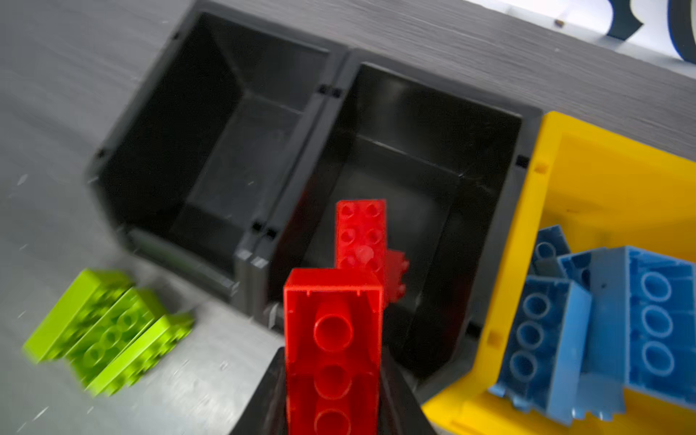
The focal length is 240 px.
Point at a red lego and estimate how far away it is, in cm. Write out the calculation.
Position in the image: (332, 298)
Endpoints: (285, 351), (380, 351)
Span in the image = 380 - 285 = 95 px
True span ≈ 3.0 cm
Distance = focal length * true span / span in the image = 240 * 3.0 / 95 = 7.6 cm
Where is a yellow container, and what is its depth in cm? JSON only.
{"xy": [607, 186], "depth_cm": 15.2}
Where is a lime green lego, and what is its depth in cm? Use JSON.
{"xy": [98, 287], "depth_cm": 18.4}
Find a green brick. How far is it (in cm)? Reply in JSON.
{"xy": [136, 310], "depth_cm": 18.8}
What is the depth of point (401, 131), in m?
0.20
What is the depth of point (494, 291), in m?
0.12
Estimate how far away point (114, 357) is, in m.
0.18
